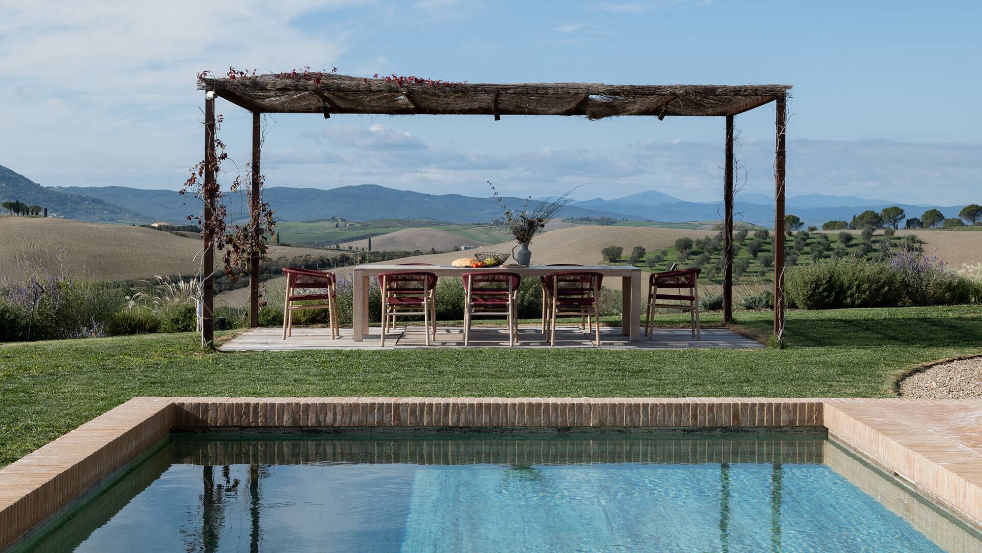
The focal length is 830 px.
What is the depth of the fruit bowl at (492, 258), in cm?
867.2
